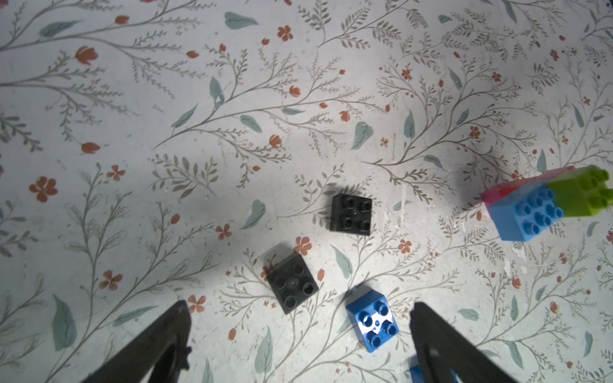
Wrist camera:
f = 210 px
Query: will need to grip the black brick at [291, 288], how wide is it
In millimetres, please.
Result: 31 mm
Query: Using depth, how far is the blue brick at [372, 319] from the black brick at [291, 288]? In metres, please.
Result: 0.071 m
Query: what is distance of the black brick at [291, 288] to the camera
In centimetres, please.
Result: 16.6 cm
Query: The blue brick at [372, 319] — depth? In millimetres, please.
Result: 173 mm
